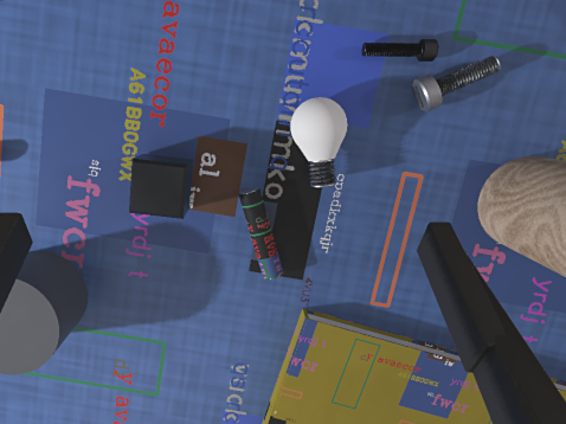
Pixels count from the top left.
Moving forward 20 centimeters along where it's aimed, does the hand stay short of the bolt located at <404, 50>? no
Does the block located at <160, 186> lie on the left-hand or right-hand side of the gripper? The answer is left.
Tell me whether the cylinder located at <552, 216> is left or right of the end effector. Right!
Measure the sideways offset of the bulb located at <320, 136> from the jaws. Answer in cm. Should be 3.8 centimeters right.
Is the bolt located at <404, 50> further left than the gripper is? no
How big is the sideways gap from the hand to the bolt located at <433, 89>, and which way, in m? 0.087 meters right to line up with the bolt located at <433, 89>.
